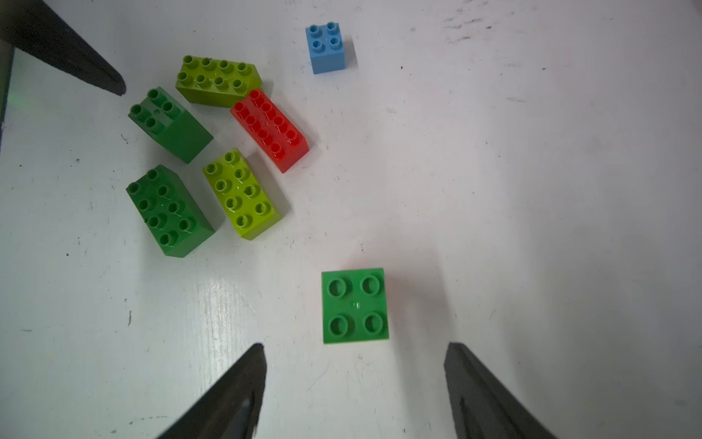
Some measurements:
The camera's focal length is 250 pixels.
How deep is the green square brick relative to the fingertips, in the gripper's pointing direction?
27 mm
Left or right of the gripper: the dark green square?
Left
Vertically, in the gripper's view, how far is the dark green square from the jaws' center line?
Up by 64 mm
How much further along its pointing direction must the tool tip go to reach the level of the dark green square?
134 mm
